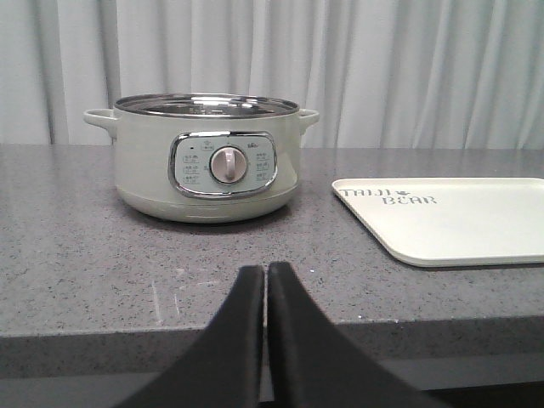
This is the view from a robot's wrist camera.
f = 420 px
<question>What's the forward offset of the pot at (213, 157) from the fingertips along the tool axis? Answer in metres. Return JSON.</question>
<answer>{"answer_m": 0.320}</answer>
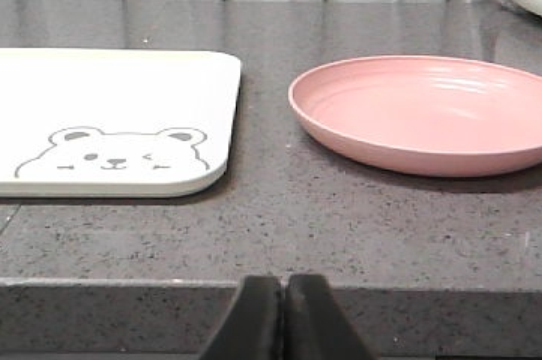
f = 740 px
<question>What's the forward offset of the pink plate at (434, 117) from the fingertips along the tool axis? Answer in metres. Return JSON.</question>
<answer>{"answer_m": 0.401}</answer>
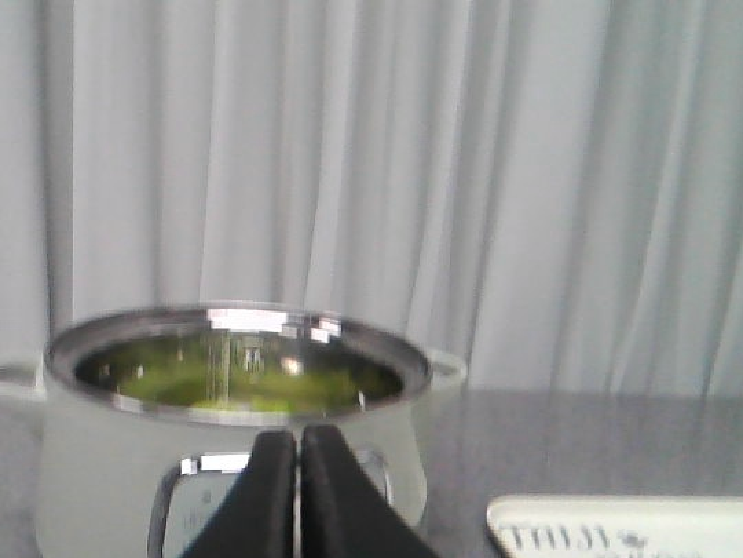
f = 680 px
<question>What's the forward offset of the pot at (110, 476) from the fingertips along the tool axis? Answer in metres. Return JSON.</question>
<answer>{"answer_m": 0.174}</answer>
